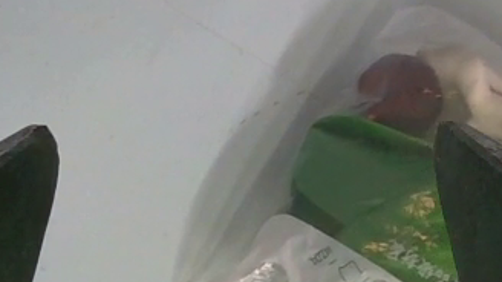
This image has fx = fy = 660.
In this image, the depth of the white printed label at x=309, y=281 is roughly 32.9 centimeters.
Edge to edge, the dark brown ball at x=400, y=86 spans 5.2 centimeters.
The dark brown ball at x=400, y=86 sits 38.3 centimeters from the camera.
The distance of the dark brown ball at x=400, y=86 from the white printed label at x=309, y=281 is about 12.3 centimeters.
